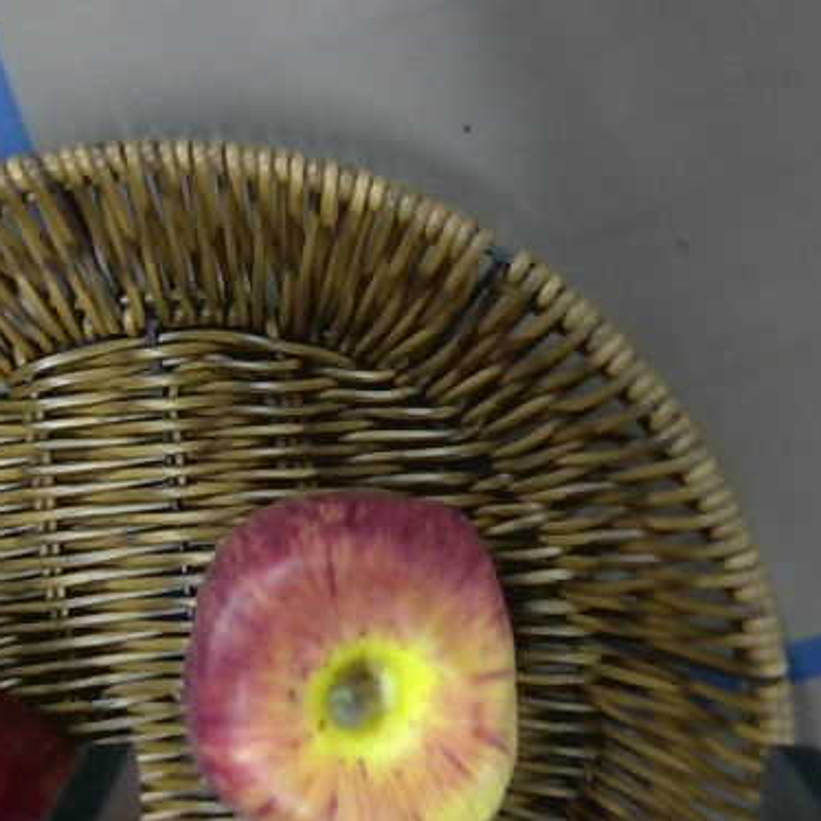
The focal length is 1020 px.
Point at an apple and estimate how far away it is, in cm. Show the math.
Location: (350, 653)
Edge pixels: (185, 688), (514, 676)
Apparent span = sqrt((514 - 185)**2 + (688 - 676)**2) = 329 px
Physical span ~ 6.1 cm
Depth = focal length * physical span / apparent span = 1020 * 6.1 / 329 = 18.9 cm
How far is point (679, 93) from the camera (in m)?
0.227
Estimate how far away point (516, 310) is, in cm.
20.0
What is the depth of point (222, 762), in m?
0.183
